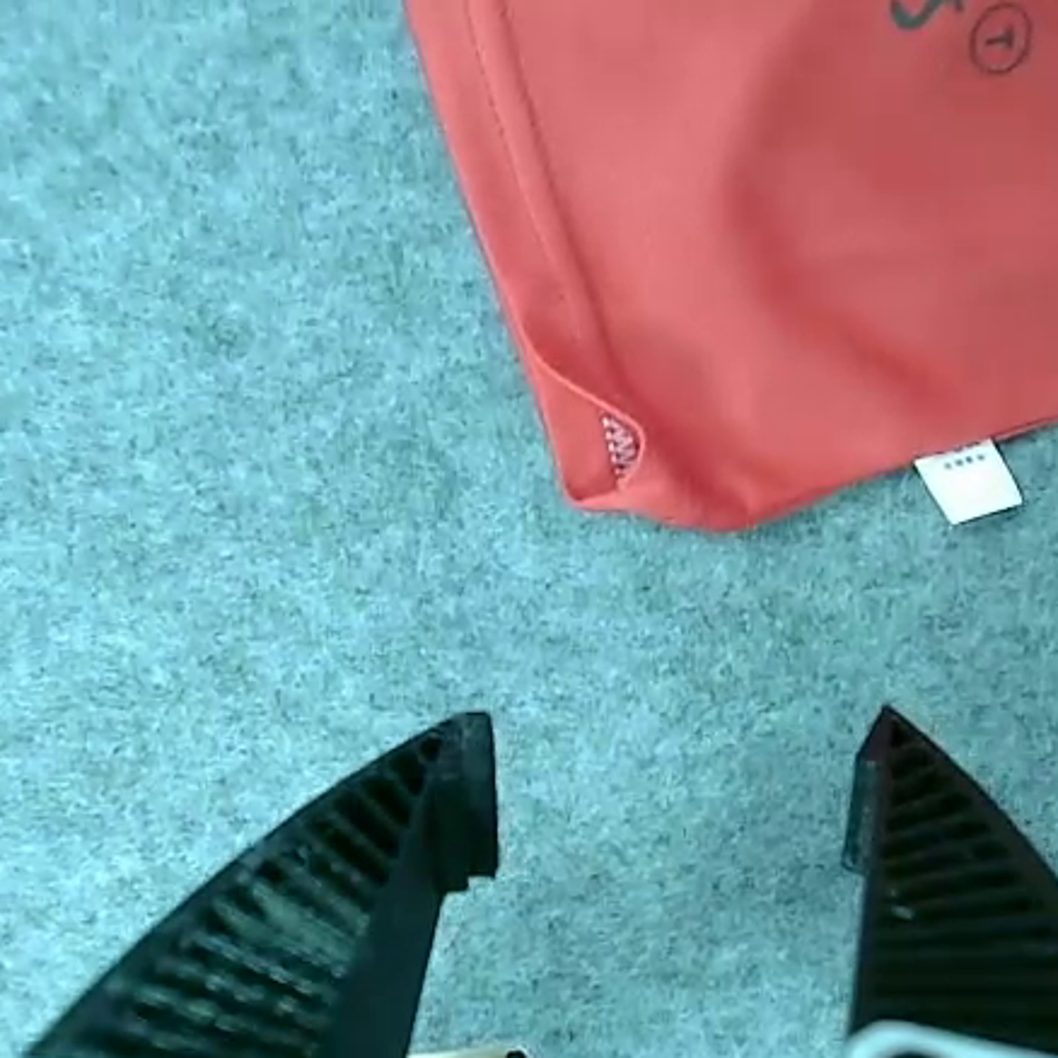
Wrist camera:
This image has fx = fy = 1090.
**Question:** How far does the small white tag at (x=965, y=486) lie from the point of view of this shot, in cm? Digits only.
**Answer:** 21.9

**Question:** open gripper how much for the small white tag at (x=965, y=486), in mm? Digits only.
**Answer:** 16

